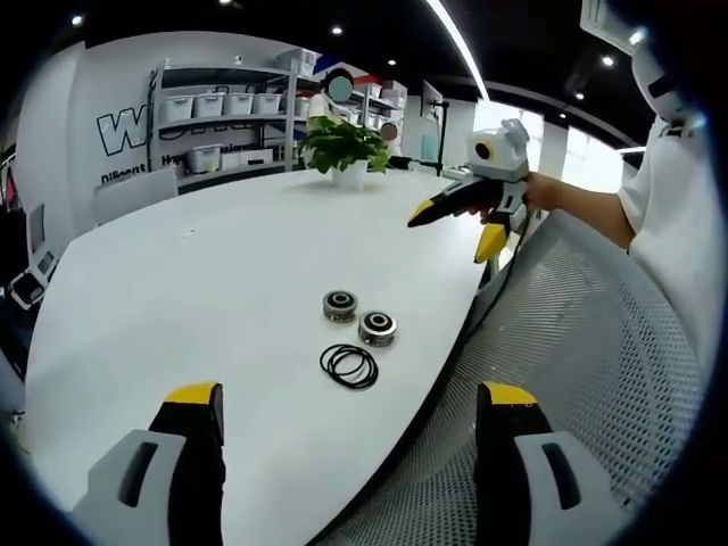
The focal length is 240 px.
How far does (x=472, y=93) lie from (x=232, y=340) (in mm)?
6453

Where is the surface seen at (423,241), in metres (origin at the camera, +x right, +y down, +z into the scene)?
(0.143, -0.079, 0.519)

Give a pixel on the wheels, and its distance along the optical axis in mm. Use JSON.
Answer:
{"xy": [338, 305], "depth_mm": 278}

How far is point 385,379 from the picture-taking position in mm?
216

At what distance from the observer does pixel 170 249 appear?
0.404 meters

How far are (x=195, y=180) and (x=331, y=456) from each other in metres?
2.438

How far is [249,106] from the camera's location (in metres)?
1.737

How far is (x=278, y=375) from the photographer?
0.206m

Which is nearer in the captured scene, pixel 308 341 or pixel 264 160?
pixel 308 341

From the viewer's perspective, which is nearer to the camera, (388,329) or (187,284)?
(388,329)

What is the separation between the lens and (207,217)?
1.906ft

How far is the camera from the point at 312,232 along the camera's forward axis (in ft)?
1.676

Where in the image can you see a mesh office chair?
(569,341)

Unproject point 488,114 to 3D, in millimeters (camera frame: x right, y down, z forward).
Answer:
(3020, -3805, 4059)

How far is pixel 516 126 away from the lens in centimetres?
19.9

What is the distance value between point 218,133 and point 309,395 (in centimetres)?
299.6

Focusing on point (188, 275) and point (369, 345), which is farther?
point (188, 275)

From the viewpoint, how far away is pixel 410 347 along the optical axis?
254mm

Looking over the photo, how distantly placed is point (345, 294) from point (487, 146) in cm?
25.7
